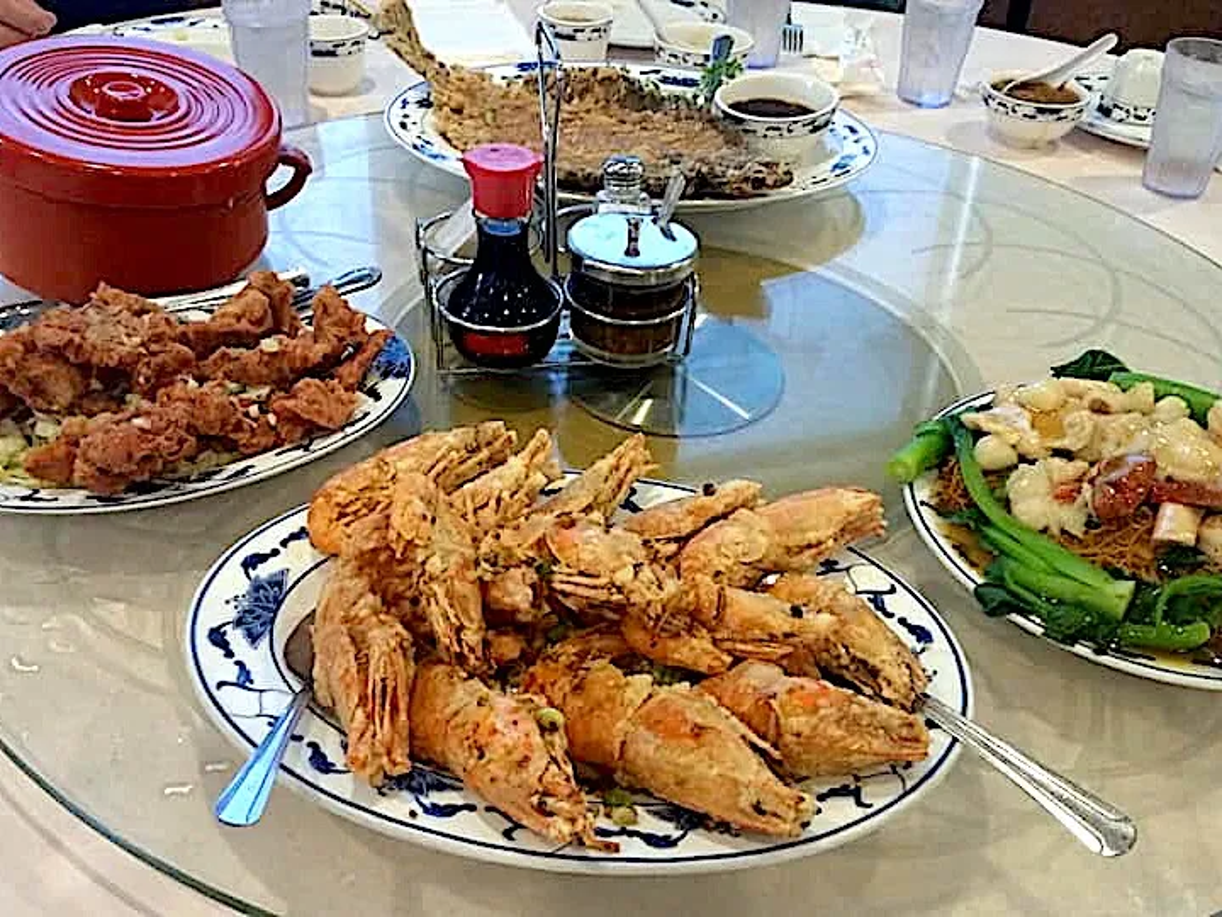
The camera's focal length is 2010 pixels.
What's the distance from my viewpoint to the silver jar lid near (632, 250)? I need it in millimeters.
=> 1110
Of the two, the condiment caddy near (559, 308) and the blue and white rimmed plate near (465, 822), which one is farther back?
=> condiment caddy
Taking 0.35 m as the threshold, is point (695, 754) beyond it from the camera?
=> yep
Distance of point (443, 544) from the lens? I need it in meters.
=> 0.874
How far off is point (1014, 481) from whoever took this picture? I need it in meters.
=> 1.001
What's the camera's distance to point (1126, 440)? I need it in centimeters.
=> 101.0
